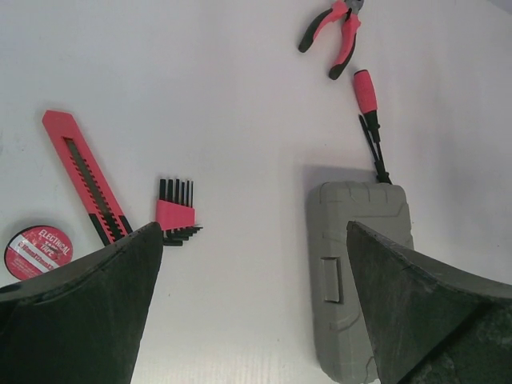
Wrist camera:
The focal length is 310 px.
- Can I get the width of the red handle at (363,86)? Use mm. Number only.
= 25
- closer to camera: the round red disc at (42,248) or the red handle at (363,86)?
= round red disc
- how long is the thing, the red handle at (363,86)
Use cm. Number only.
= 5.3
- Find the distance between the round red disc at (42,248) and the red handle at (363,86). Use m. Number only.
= 0.392
